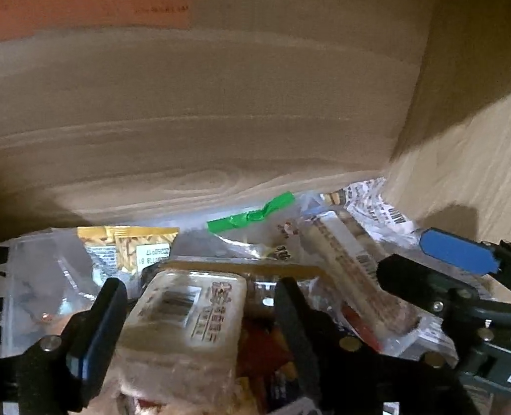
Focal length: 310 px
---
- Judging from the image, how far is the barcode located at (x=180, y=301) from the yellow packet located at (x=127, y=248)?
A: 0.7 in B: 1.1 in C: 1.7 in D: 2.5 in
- D
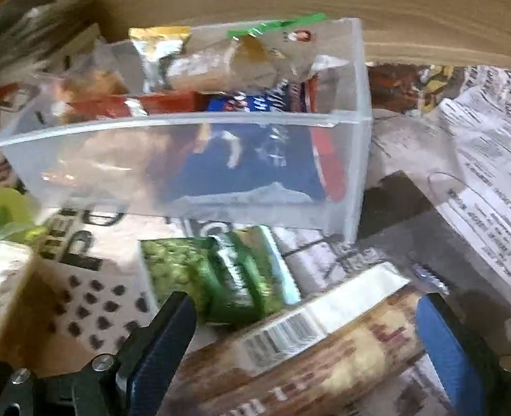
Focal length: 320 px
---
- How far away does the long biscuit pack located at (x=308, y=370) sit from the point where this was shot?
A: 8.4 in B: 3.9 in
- B
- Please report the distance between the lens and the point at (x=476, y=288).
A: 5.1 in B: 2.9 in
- A
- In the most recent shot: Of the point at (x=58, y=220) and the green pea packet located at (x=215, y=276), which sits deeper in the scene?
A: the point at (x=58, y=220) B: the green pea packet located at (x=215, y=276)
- A
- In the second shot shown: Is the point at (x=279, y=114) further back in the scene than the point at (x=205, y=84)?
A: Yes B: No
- B
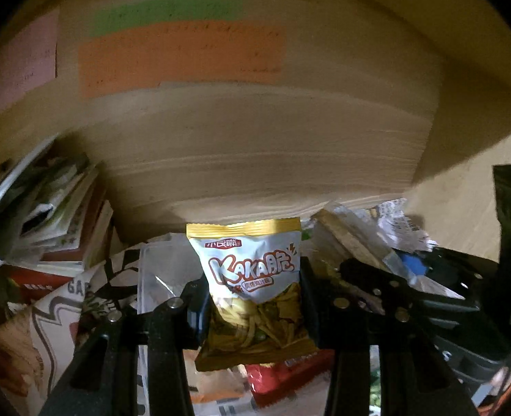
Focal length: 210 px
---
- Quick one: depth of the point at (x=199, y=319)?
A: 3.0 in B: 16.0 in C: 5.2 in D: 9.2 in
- A
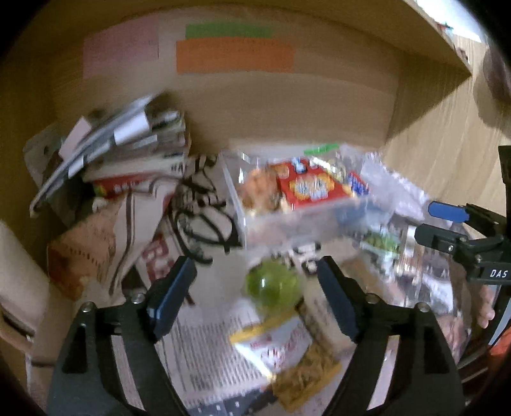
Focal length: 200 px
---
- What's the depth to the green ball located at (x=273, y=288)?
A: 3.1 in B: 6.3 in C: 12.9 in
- B
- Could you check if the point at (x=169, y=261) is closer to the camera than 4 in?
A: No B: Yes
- A
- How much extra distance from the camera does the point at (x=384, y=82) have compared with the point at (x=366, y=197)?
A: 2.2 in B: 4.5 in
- B
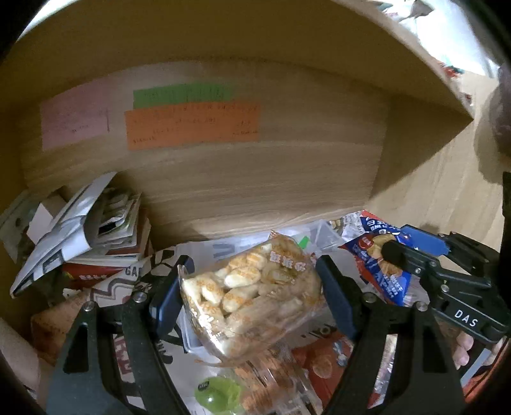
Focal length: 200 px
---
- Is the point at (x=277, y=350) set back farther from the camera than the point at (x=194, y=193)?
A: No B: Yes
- A
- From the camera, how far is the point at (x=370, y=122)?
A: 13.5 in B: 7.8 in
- A
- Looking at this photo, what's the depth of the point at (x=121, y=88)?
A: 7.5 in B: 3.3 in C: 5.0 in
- A
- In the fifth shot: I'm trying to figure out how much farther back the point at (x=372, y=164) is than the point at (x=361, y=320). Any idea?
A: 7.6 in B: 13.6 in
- B
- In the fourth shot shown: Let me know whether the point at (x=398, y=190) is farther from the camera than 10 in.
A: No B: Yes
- B
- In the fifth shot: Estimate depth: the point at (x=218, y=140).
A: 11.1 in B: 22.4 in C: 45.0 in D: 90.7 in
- A
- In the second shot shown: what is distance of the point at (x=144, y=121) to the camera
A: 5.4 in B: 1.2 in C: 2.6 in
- A
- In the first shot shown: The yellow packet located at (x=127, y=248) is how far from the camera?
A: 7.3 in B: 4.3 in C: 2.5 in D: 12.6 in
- A
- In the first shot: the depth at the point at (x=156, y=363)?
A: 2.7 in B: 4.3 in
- B
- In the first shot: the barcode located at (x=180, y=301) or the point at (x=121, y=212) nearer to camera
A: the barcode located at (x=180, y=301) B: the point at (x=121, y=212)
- A
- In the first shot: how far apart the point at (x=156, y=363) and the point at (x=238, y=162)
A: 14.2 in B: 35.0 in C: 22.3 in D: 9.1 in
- D
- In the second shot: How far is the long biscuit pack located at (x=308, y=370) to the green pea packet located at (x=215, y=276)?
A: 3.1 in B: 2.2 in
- B
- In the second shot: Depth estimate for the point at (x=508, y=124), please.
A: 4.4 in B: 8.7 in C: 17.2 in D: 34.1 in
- B
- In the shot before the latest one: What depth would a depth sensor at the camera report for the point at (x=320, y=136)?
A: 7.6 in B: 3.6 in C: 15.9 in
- C
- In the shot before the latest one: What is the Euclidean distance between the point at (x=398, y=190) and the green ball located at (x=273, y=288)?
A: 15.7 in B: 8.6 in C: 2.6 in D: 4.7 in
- A
